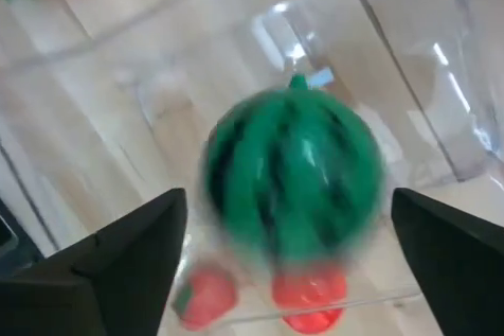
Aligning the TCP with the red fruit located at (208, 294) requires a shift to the left.
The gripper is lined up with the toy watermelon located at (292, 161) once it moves 0.1 cm left and 0.4 cm up.
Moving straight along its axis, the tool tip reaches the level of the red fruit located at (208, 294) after 11.4 cm.
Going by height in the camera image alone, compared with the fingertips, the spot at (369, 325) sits lower.
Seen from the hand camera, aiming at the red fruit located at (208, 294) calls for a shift down.
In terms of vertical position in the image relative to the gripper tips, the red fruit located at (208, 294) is further down.
